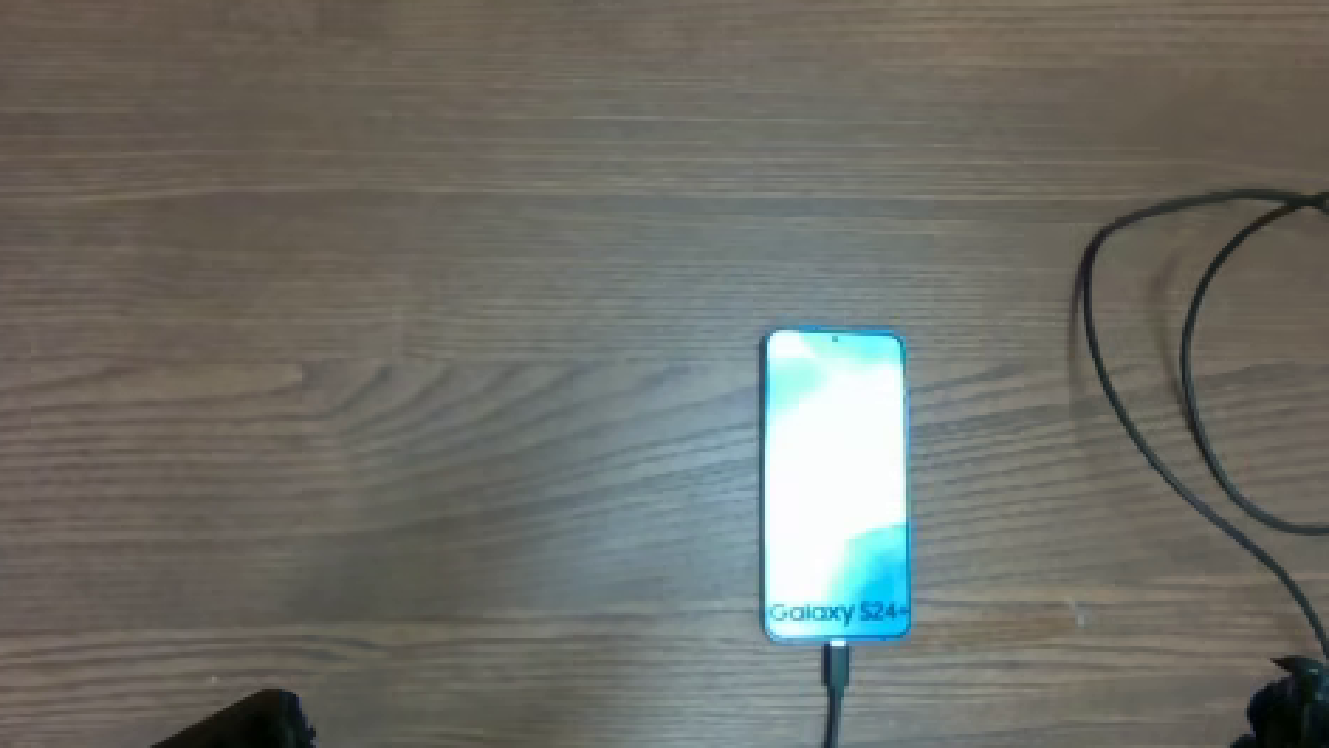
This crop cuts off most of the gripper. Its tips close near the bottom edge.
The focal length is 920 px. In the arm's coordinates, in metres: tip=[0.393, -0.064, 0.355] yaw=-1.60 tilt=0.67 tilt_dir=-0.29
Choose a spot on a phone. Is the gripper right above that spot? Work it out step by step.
Phone: at (839, 399)
Spot straight below the gripper: (602, 619)
Offset right in the image ≈ 0.117 m
Offset up in the image ≈ 0.111 m
Image right, in the arm's axes = (cos(yaw), sin(yaw)) = (cos(-1.60), sin(-1.60)) = (-0.029, -1.000)
Image up, in the arm's axes = (-sin(yaw), cos(yaw)) = (1.000, -0.029)
Move = offset right · image right + offset up · image up = 0.117 · (-0.029, -1.000) + 0.111 · (1.000, -0.029) = (0.108, -0.120) m
New position = tip + move = (0.393, -0.064) + (0.108, -0.120) = (0.501, -0.184) m
Length of the move = √(0.108² + (-0.120)²) = 0.161 m
Lined up (within 0.02 m)? 0.161 ≥ 0.02, so no
